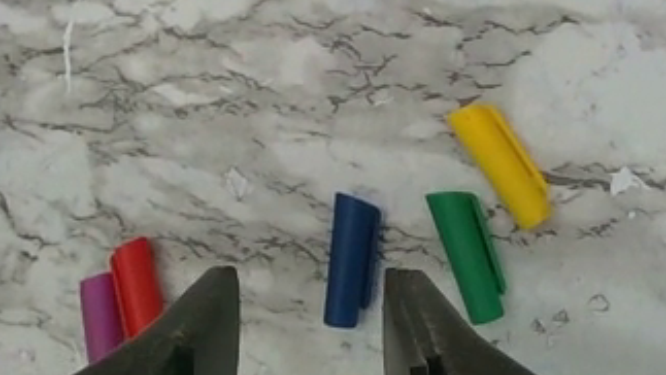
In this photo, the way the green cap @ <456, 211> must go, left or right, to reach the purple cap @ <93, 318> is left.
Best lateral move for the gripper to clear the blue cap @ <355, 235>: left.
Moving the green cap @ <456, 211> over to the red cap @ <130, 260> requires a horizontal shift in the frame to the left.
The blue cap @ <355, 235> is the target; the vertical direction the purple cap @ <93, 318> needs to travel in the image is up.
Vertical direction in the photo, the green cap @ <456, 211> to the purple cap @ <93, 318>: down.
